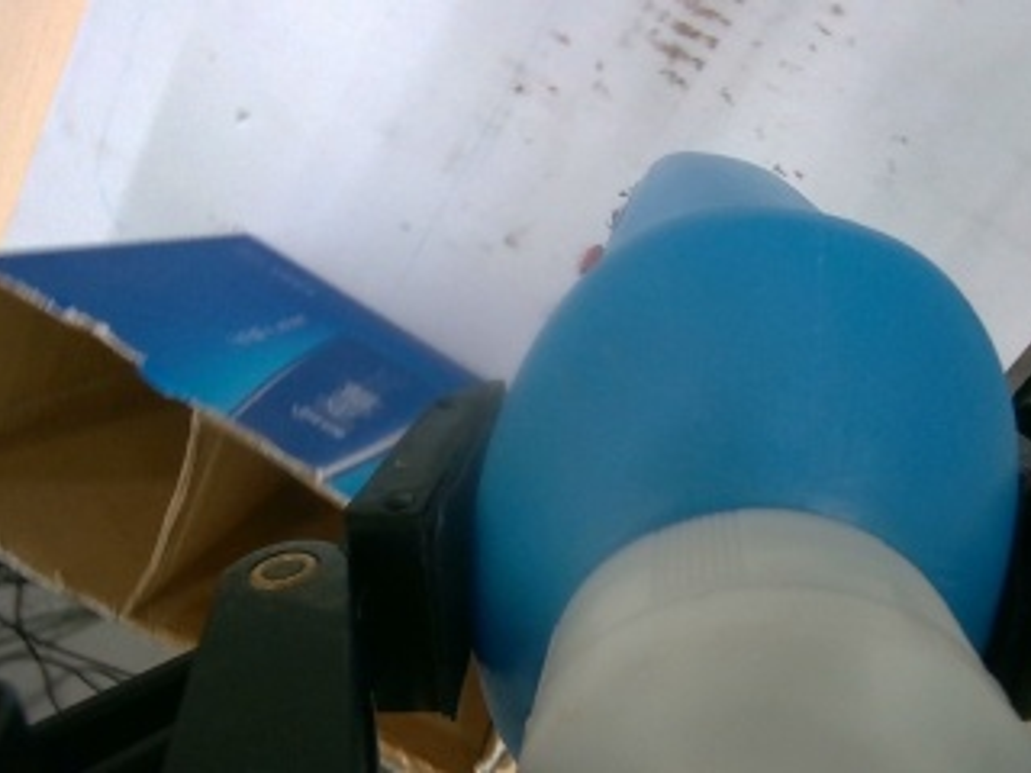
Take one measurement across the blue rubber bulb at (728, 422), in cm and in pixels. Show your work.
Physical size ≈ 5.8 cm
Opposite edges: (480, 480), (995, 362)
Size in the image = √((995 - 480)² + (480 - 362)²) = 528 px
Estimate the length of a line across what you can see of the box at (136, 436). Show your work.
Physical size ≈ 18.6 cm
Opposite edges: (47, 581), (257, 242)
Size in the image = √((257 - 47)² + (581 - 242)²) = 399 px
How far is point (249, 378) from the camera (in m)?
0.267
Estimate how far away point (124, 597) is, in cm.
27.1
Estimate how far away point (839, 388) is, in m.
0.068
